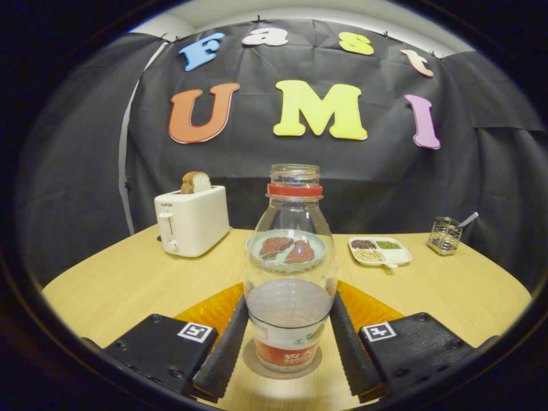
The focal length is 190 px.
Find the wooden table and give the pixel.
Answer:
[135, 279]

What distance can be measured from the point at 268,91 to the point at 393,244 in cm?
73.3

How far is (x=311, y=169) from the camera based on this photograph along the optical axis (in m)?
0.100

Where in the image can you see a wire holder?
(444,235)

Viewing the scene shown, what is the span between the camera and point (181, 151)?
0.639 metres

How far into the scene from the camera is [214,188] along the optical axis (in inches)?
19.51

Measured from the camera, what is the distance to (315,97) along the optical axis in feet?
1.870

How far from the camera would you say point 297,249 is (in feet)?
0.302

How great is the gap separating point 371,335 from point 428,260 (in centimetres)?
47.7

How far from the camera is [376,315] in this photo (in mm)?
76

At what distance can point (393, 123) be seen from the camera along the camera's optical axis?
1.789 ft

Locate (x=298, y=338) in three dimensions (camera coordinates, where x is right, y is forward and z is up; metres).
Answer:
(0.014, 0.092, -0.099)

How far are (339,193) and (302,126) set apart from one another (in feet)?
0.979

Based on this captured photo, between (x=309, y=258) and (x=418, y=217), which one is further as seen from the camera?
(x=418, y=217)

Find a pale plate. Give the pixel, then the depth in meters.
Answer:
(289, 246), 0.093 meters

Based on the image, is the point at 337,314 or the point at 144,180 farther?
the point at 144,180

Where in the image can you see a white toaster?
(193, 221)

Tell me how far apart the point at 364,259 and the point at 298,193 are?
1.208 feet

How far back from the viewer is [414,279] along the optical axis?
28.0 centimetres

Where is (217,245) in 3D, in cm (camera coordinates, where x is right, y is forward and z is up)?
(-15.3, 47.5, -12.2)

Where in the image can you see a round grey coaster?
(285,373)

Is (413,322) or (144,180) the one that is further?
(144,180)

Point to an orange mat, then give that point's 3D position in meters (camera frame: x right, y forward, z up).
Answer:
(369, 308), at (0.056, 0.085, -0.071)
